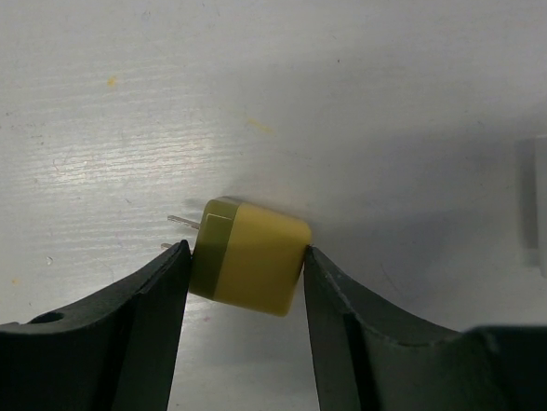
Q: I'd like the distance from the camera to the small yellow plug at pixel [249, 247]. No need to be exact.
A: 6 inches.
